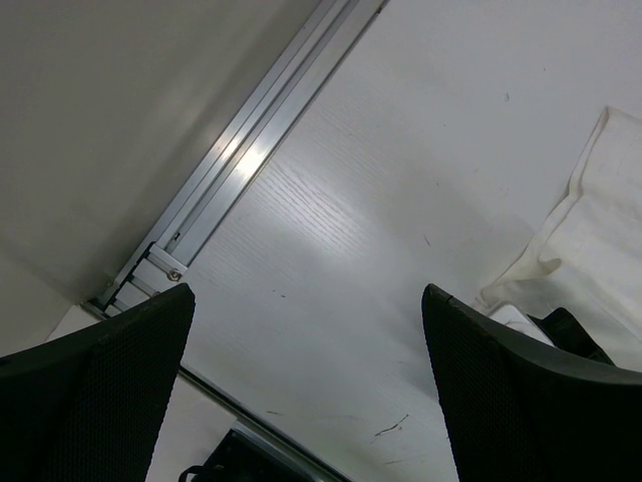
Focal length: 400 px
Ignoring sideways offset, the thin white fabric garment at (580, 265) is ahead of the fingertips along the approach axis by 16.7 cm.
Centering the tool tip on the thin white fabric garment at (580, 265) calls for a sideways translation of 28.0 cm right.
